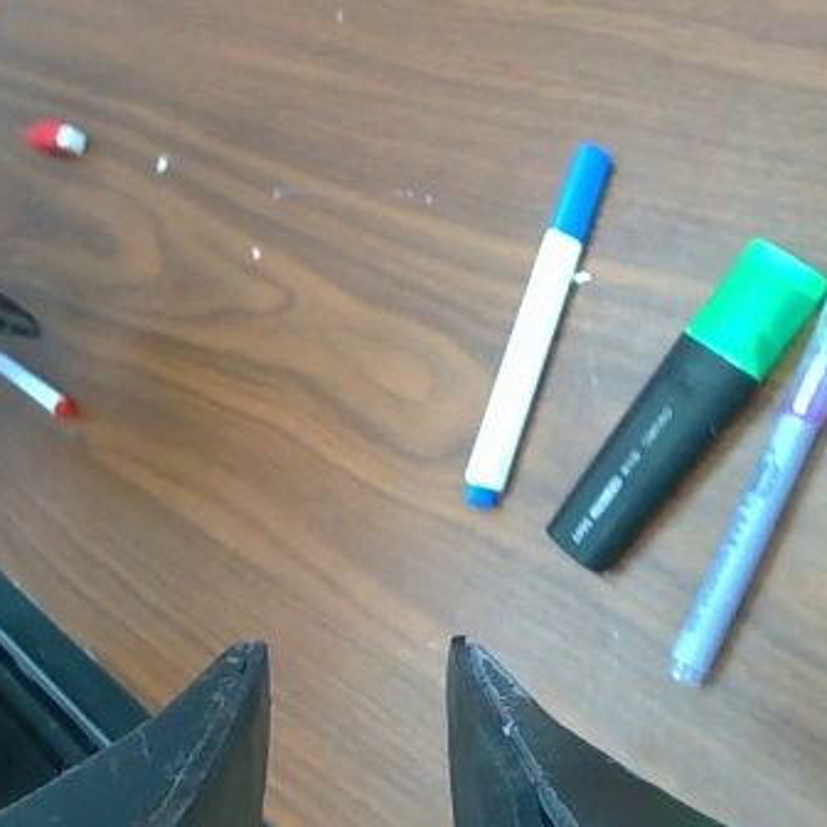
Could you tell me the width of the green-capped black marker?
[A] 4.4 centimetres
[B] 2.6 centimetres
B

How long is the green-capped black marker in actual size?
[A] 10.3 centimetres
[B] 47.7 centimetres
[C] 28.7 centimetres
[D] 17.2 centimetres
A

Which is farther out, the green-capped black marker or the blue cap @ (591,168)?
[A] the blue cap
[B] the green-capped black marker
A

